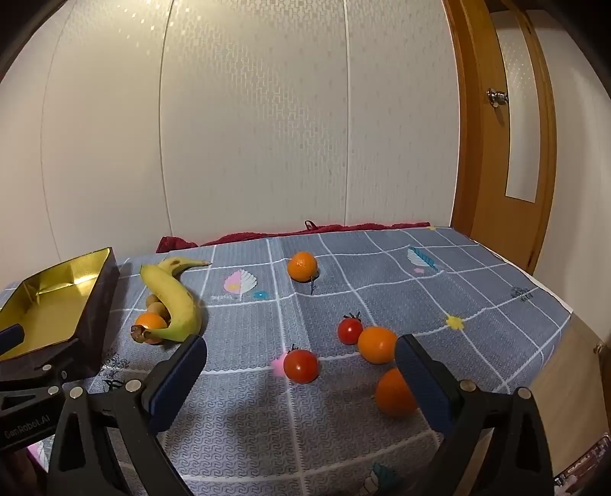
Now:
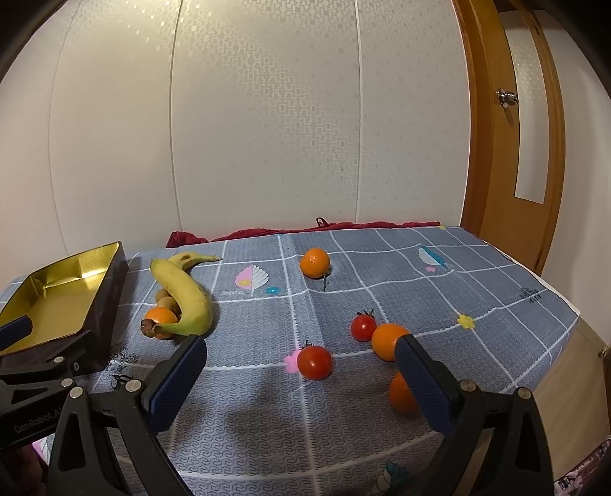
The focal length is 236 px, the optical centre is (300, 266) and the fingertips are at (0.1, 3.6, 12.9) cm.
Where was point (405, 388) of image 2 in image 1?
[397, 390]
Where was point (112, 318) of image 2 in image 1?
[104, 324]
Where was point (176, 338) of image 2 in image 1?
[166, 343]
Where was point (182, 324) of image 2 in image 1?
[171, 329]
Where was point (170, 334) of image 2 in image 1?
[160, 340]
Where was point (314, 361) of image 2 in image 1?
[300, 364]
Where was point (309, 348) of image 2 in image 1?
[295, 351]
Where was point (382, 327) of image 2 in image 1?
[368, 330]
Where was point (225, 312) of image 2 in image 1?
[214, 317]
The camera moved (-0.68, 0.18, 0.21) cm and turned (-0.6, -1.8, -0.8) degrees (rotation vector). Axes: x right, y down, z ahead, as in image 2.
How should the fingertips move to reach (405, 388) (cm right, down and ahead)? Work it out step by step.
In image 1: (397, 390)
Lens distortion: too large to triangulate
Estimated depth ≈ 14.1 cm
Right of the camera ≈ 7.6 cm
Down from the camera ≈ 8.8 cm
Offset = (right, down, depth) − fingertips = (7.6, 8.8, 14.1) − (0.1, 3.6, 12.9) = (7.5, 5.2, 1.2) cm
If I closed now, would that point be between the fingertips? no
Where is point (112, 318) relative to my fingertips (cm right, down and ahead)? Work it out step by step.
In image 1: (104, 324)
Lens distortion: too large to triangulate
Estimated depth ≈ 22.9 cm
Right of the camera ≈ -24.4 cm
Down from the camera ≈ 6.8 cm
Offset = (right, down, depth) − fingertips = (-24.4, 6.8, 22.9) − (0.1, 3.6, 12.9) = (-24.5, 3.2, 10.0) cm
If I closed now, would that point be between the fingertips? no
